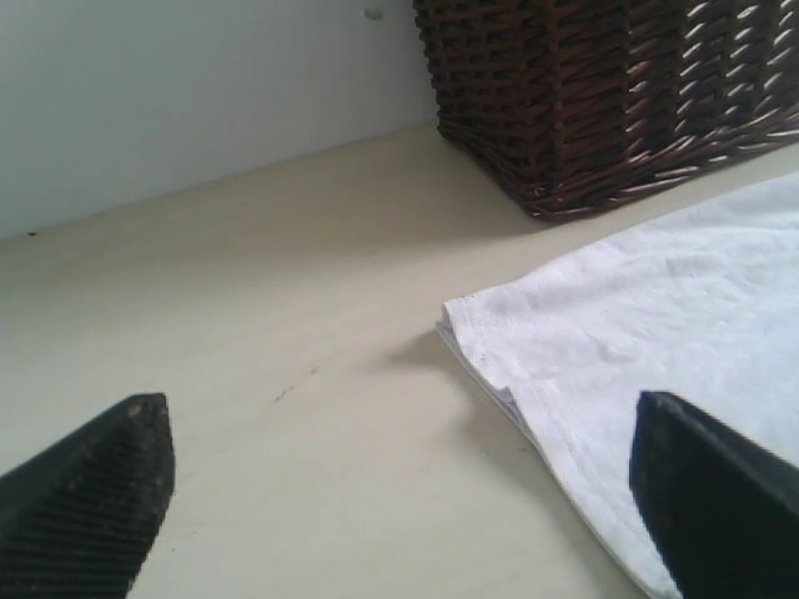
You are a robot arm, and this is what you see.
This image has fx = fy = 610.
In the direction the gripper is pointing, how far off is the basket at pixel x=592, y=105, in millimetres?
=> 333
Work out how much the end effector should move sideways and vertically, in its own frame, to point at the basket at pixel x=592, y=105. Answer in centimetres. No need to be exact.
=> 13 right, 3 up
